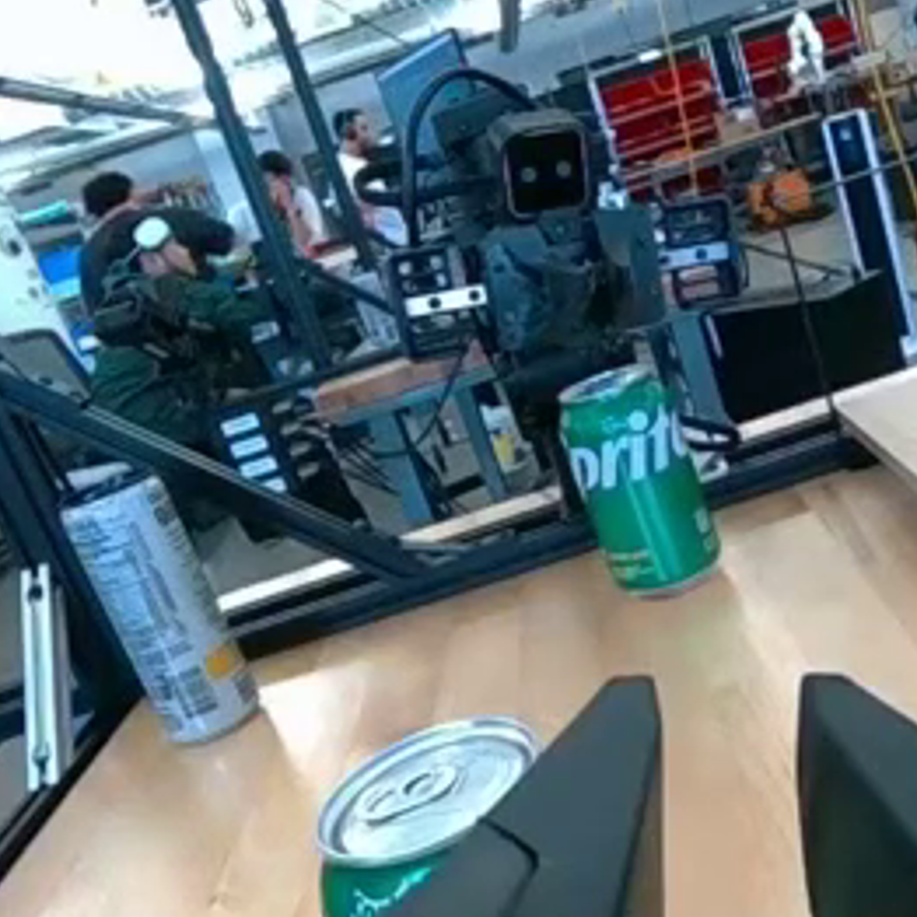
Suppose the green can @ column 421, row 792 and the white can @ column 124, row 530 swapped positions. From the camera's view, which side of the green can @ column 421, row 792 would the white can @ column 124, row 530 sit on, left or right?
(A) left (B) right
(B) right
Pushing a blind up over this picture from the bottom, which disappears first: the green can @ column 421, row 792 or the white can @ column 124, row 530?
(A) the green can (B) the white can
(A) the green can
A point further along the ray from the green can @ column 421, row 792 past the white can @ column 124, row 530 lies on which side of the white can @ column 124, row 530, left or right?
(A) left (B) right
(A) left
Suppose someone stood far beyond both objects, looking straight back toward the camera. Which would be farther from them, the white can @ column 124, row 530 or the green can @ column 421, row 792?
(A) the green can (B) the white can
(A) the green can
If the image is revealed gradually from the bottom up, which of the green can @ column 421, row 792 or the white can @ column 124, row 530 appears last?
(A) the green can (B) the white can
(B) the white can
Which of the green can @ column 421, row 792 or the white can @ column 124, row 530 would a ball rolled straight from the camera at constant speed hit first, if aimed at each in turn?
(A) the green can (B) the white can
(A) the green can
